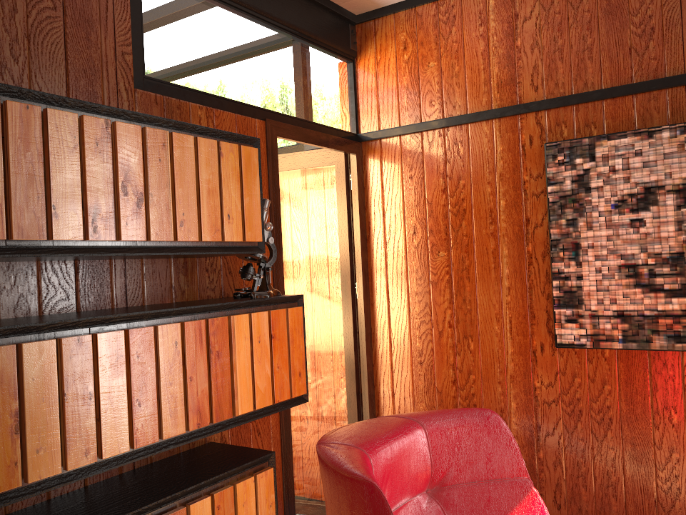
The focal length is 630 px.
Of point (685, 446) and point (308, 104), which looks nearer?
point (685, 446)

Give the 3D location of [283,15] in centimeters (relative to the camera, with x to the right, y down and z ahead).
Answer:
(-26, -106, 277)

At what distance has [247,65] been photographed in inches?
102

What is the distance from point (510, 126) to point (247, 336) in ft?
5.13

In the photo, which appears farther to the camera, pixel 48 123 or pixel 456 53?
pixel 456 53

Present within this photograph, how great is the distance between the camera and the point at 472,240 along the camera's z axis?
2.92 metres

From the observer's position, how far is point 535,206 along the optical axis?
276 centimetres

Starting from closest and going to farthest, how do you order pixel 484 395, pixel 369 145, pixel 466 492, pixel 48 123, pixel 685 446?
pixel 466 492 → pixel 48 123 → pixel 685 446 → pixel 484 395 → pixel 369 145

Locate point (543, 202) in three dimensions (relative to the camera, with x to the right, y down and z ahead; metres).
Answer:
(0.87, -0.24, 2.74)

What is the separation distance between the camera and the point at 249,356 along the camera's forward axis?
2020 mm

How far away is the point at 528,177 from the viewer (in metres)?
2.77

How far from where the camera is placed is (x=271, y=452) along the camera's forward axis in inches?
83.4

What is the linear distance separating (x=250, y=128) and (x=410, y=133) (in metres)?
0.88

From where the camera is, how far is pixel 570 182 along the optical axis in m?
2.61

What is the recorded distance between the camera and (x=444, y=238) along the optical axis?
118 inches

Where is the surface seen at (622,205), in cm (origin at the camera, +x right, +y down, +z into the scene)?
(111, -21, 250)

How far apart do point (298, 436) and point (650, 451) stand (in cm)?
171

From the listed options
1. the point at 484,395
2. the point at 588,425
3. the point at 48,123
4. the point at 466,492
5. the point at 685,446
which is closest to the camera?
the point at 466,492

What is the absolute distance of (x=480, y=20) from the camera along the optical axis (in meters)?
2.89

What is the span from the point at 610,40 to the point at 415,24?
0.93 metres

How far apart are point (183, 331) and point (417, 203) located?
158 centimetres

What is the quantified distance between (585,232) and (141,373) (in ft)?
5.97

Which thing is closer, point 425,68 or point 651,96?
point 651,96
